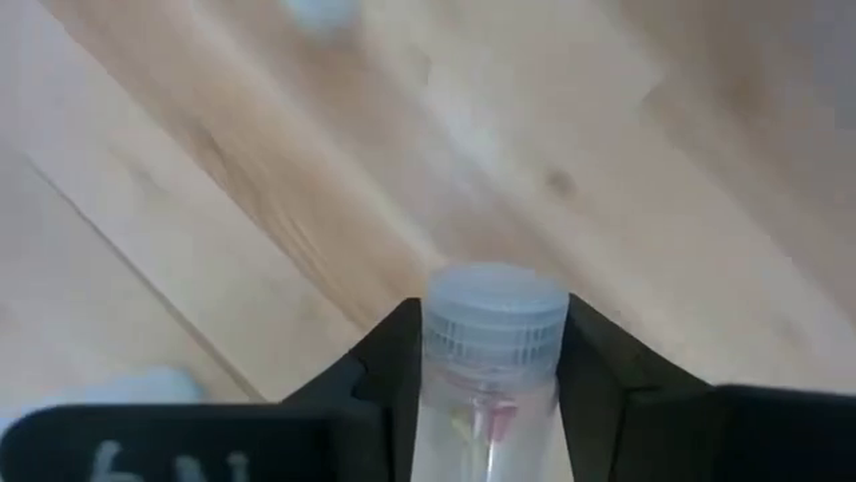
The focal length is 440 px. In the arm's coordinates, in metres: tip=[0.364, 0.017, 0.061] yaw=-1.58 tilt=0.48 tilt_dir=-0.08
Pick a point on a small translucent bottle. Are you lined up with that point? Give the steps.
Small translucent bottle: at (491, 351)
Spot straight below the gripper: (473, 320)
Error right in the image: about 0.002 m
Error up in the image: about -0.006 m
Image right, in the arm's axes = (cos(yaw), sin(yaw)) = (cos(-1.58), sin(-1.58)) = (-0.009, -1.000)
Image up, in the arm's axes = (-sin(yaw), cos(yaw)) = (1.000, -0.009)
Move = error right * image right + error up * image up = 0.002 * (-0.009, -1.000) + (-0.006) * (1.000, -0.009) = (-0.006, -0.002) m
Target = tip + move = (0.364, 0.017) + (-0.006, -0.002) = (0.358, 0.015) m
Distance to move = sqrt((-0.006)^2 + (-0.002)^2) = 0.006 m
Lined up (within 0.02 m)? 0.006 < 0.02, so yes
